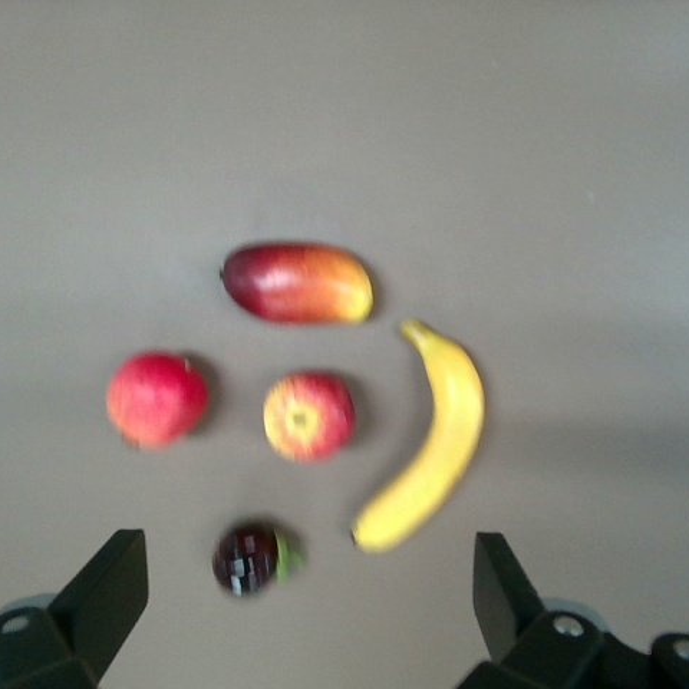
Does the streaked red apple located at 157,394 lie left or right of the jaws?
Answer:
left
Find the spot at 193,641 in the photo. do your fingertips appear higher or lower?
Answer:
higher
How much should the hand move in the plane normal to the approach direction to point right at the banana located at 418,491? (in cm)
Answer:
right by 6.8 cm, then down by 7.2 cm
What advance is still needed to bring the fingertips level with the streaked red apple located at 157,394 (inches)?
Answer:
10.8 in
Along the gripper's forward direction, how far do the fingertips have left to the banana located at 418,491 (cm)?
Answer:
26.7 cm
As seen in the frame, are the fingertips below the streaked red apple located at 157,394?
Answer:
yes
